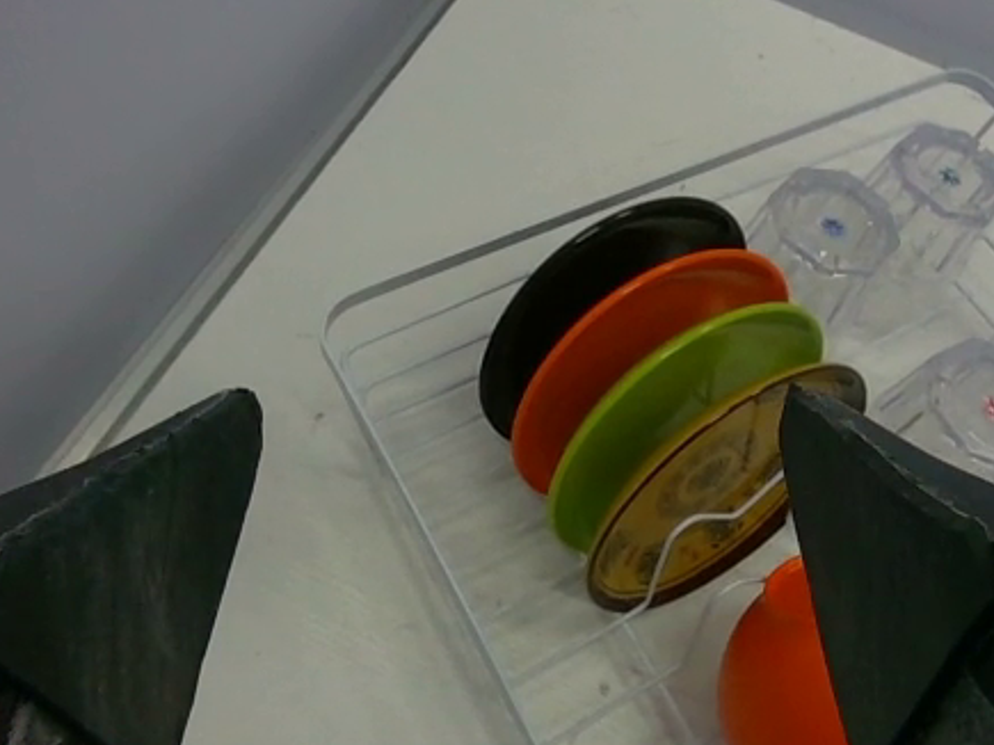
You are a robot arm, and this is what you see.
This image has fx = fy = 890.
(1) Tell me, which is farther from the gripper's fingertips: the round green plate at <741, 348> or the dish rack at <608, 693>?
Solution: The dish rack.
(2) In terms of horizontal position, does the yellow plate at <711, 469> sit left of the gripper? Write 1 for yes and 0 for no.
Solution: 0
(3) Going by the picture alone, is the yellow plate at <711, 469> up or down from the dish rack at <608, 693>? One word.
Solution: Up.
(4) Is the gripper's fingertip position short of the yellow plate at <711, 469> after moving 6.9 cm forward? Write 1 for yes and 0 for no.
Solution: 1
